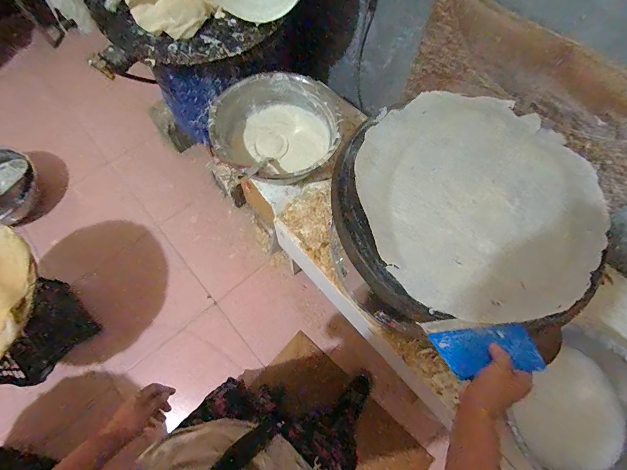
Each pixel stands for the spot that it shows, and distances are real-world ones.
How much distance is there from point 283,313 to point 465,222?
1.02 metres

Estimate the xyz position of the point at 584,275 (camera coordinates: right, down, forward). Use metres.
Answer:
(0.488, 0.072, 0.552)

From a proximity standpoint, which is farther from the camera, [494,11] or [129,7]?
[129,7]

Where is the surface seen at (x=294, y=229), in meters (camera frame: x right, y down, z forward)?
(-0.055, -0.015, 0.914)

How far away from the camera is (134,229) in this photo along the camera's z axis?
164.4 cm

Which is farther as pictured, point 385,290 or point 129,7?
point 129,7

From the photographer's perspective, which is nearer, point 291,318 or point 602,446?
point 602,446

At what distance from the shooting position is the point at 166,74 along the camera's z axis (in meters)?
0.99

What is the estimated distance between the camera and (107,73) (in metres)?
0.95

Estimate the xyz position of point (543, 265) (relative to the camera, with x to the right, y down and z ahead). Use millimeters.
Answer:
(415, 55, 554)

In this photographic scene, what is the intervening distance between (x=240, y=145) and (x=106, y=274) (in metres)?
1.06

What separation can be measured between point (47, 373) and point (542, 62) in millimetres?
1963

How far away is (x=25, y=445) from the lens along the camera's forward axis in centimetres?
112.5

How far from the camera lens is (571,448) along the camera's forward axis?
2.292ft

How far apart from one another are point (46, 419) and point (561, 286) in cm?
171.2

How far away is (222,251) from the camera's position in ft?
5.03

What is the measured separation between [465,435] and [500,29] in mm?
858

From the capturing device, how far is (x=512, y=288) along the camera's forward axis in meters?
0.54

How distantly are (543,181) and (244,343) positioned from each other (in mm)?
1264

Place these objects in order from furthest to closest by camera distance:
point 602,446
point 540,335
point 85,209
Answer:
point 85,209, point 602,446, point 540,335

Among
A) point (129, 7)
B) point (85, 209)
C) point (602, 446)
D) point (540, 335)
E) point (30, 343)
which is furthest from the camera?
point (85, 209)

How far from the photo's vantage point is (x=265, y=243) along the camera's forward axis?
4.993 ft

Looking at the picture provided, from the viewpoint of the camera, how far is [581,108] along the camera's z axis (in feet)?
2.24
